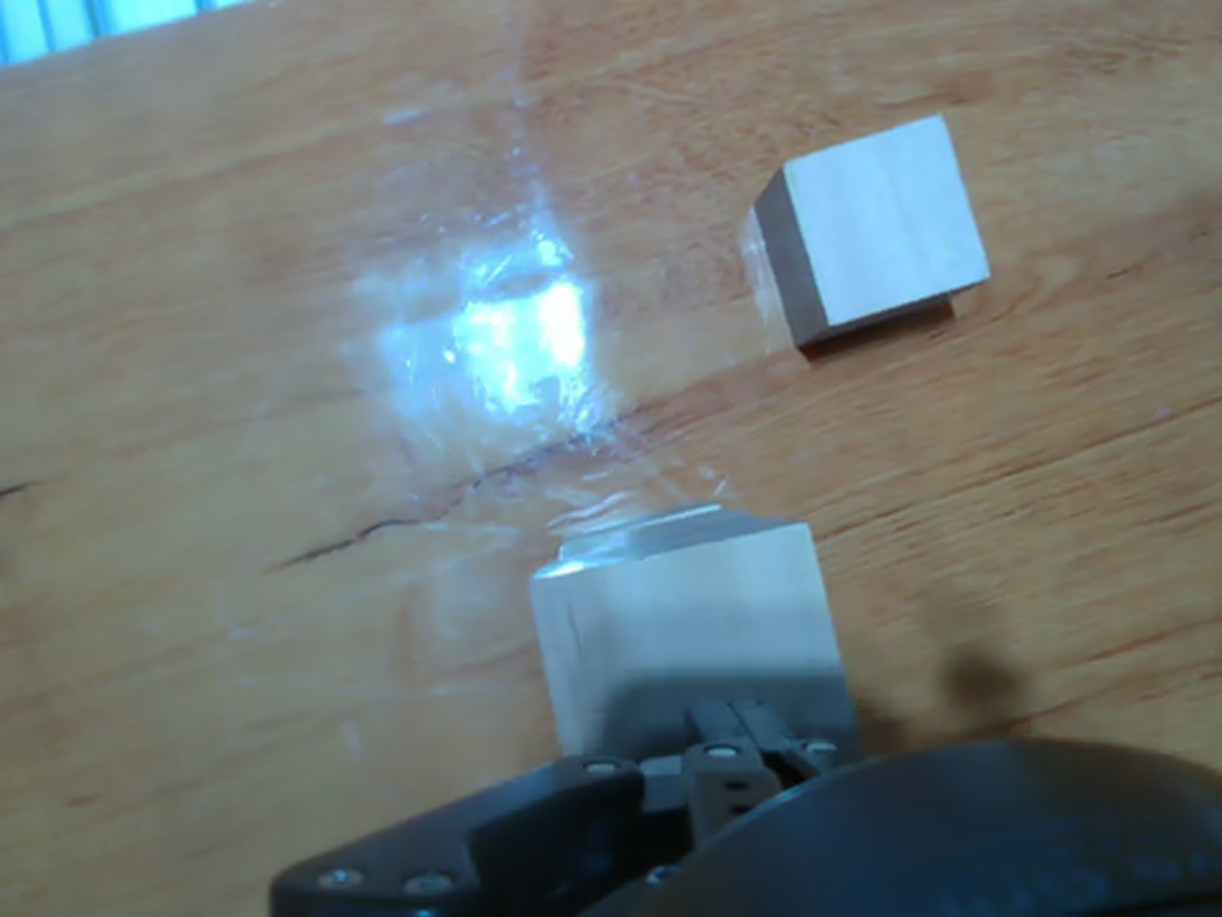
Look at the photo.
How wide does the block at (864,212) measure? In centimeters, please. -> roughly 7.6 cm
